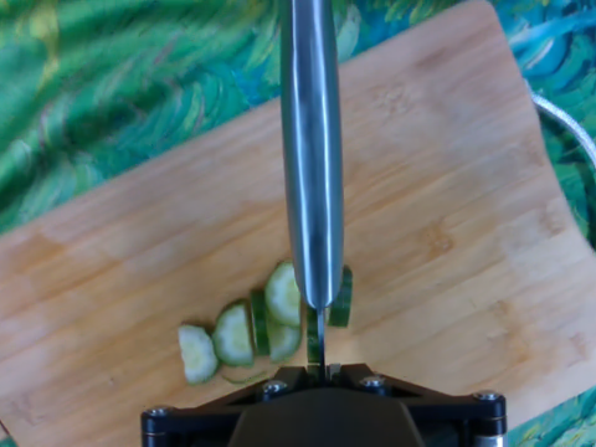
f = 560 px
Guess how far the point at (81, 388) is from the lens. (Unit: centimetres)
31.4 centimetres
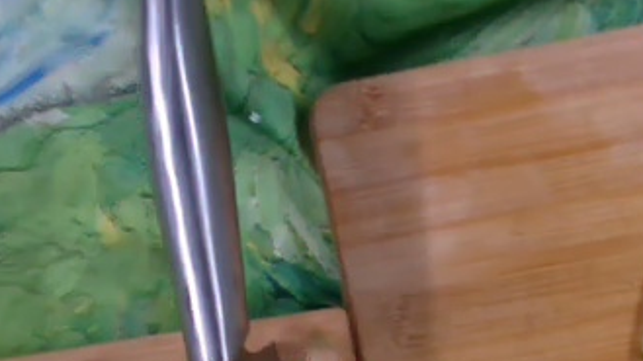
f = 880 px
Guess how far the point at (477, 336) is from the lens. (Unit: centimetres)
32.4 centimetres
